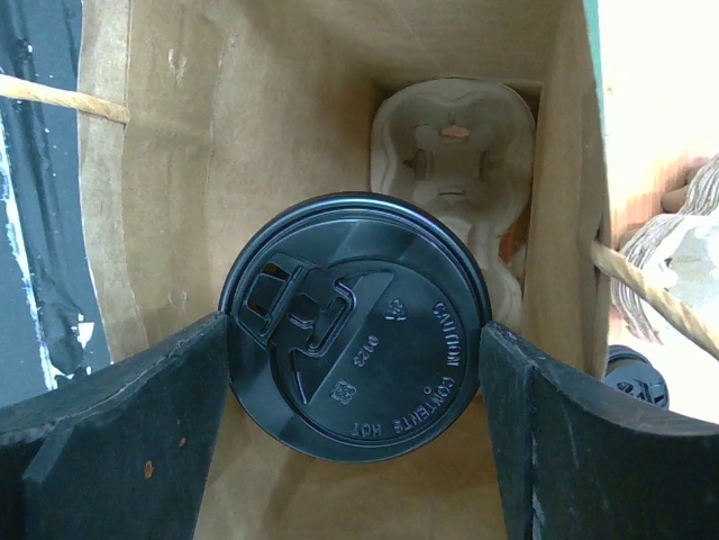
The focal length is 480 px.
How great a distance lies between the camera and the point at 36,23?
281 mm

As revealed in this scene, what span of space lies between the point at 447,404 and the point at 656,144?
0.448 m

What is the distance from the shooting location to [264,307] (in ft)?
0.467

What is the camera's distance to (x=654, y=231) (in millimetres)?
405

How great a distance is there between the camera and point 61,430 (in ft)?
0.228

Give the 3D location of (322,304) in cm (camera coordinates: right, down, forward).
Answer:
(-1.1, 1.0, 14.3)

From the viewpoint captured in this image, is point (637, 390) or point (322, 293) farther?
point (637, 390)

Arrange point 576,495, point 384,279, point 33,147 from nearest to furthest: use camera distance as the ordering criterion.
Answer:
point 576,495, point 384,279, point 33,147

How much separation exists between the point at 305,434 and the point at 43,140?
260mm

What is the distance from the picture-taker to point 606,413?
7.2 cm

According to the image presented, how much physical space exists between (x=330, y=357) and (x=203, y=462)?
44 millimetres

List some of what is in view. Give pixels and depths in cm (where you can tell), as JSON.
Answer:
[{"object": "lidded coffee cup", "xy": [374, 339], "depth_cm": 14.3}, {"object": "brown paper bag", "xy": [183, 147]}, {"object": "pulp carrier", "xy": [453, 147]}]

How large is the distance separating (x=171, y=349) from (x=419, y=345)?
6.8cm

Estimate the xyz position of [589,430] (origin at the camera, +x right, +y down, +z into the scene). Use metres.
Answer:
(0.033, 0.023, 0.068)

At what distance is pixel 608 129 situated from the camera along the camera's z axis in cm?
43.9

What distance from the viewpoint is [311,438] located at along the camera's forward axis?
0.480ft

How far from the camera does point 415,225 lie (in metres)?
0.138

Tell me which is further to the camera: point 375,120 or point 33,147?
point 375,120
